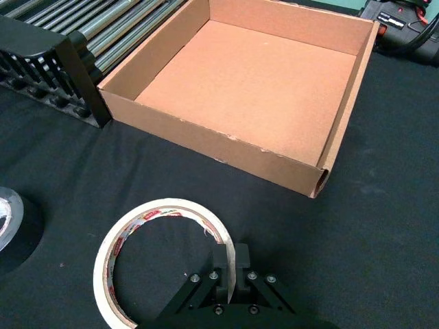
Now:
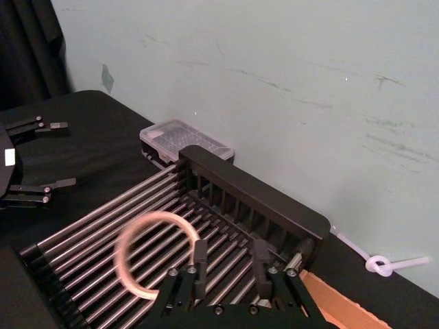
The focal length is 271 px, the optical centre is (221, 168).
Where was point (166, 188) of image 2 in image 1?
out of view
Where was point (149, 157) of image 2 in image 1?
out of view
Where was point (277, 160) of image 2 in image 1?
out of view
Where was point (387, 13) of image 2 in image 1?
out of view
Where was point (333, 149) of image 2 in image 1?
out of view
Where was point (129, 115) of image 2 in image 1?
out of view
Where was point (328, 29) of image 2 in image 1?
out of view
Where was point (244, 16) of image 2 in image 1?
out of view
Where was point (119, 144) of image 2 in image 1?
out of view
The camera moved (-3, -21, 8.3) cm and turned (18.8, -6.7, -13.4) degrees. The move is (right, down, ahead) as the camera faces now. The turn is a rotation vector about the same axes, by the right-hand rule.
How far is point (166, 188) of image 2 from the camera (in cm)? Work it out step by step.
Same point in image 1: out of view, so can't triangulate
Depth by eye ≈ 38.4 cm
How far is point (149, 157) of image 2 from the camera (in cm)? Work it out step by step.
Same point in image 1: out of view, so can't triangulate
Depth by eye ≈ 50.1 cm
